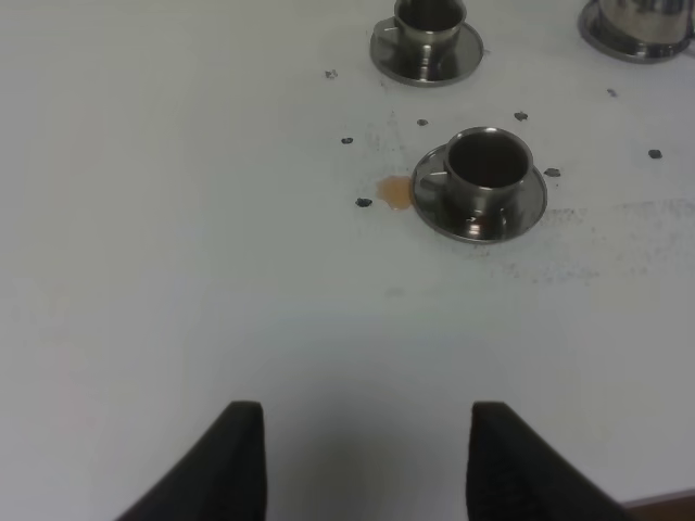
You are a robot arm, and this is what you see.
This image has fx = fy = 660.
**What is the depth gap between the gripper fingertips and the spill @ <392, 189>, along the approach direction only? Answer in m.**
0.345m

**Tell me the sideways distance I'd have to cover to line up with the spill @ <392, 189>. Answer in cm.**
Right: 2.6cm

